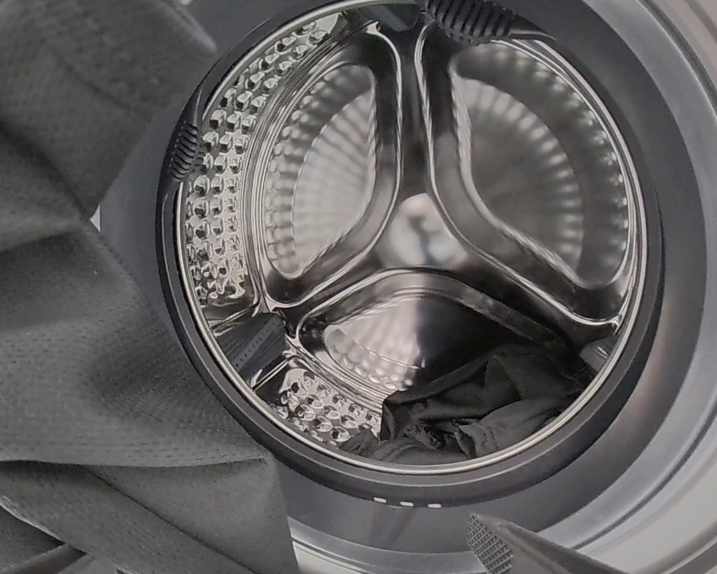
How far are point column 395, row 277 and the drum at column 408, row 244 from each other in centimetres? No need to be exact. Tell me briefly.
Best guess: 4cm.
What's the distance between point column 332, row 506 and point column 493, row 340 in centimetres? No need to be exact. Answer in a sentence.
That's roughly 28cm.
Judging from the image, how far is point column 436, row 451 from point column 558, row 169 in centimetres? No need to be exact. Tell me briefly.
About 31cm, straight-line.
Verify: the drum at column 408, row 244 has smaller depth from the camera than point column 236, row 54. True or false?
false
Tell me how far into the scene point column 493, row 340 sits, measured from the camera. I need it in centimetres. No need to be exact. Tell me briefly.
Maybe 40cm.
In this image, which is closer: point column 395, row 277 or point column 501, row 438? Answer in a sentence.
Point column 501, row 438 is closest.
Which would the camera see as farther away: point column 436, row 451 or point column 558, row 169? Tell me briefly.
Probably point column 558, row 169.
